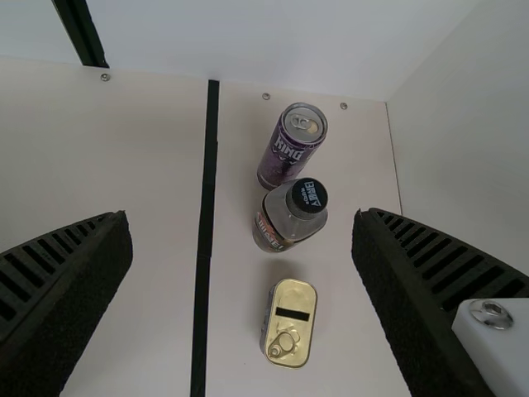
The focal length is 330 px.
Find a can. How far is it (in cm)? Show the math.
Position in the image: (300, 131)
Opposite edges: (271, 137), (310, 157)
Size in the image = sqrt((310 - 271)^2 + (157 - 137)^2) = 44 px
True size: about 5.3 cm
Distance from the camera = focal length * true size / size in the image = 330 * 5.3 / 44 = 39.8 cm
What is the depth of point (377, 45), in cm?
47.2
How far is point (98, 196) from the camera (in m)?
0.443
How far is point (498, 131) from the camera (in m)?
0.370
